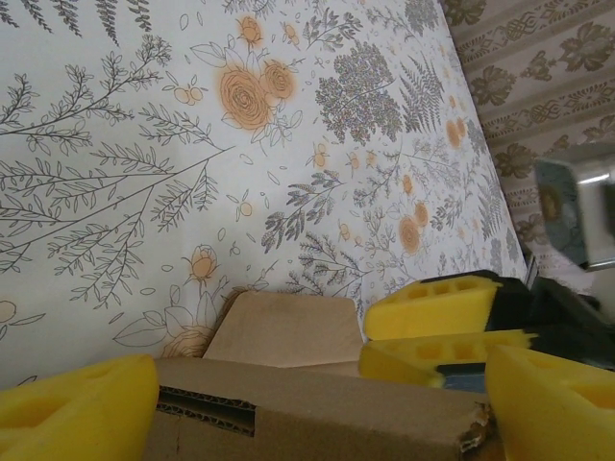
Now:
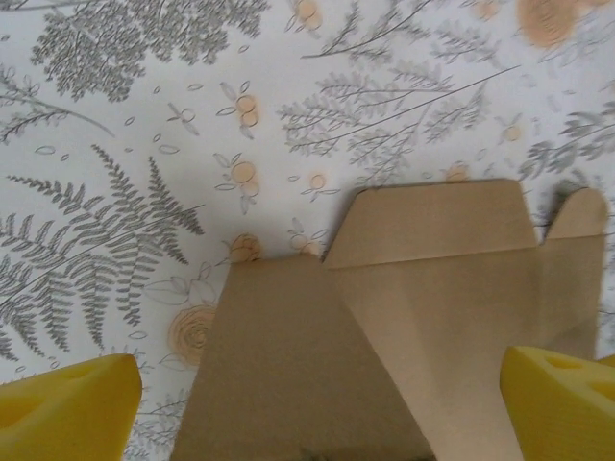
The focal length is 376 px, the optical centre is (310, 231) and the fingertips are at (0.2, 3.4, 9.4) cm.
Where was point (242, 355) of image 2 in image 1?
out of view
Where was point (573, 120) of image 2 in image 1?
[293, 191]
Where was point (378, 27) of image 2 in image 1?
[63, 106]
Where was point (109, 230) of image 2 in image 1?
out of view
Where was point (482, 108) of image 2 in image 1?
[210, 187]
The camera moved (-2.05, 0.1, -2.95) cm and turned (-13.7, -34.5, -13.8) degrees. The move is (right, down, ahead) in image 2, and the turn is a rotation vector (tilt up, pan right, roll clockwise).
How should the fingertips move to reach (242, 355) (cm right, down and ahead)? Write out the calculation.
Same point in image 1: out of view, so can't triangulate
Depth: about 10.8 cm
Right of the camera = (x - centre x) * depth / focal length = (242 - 310) * 10.8 / 376 = -2.0 cm
Down from the camera = (y - centre y) * depth / focal length = (355 - 231) * 10.8 / 376 = 3.6 cm
From the fingertips = (right, down, depth) - fingertips = (-2.0, 3.6, 10.8) - (0.2, 3.4, 9.4) = (-2.2, 0.2, 1.4) cm
Between the fingers? maybe
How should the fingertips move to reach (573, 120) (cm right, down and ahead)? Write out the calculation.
Same point in image 1: (293, 191)
Lens distortion: small, but there's too little parallax to triangulate reliably
Depth: about 24.8 cm
Right of the camera: about 17.6 cm
Down from the camera: about -7.4 cm
From the fingertips = (right, down, depth) - fingertips = (17.6, -7.4, 24.8) - (0.2, 3.4, 9.4) = (17.4, -10.8, 15.4) cm
Between the fingers? no
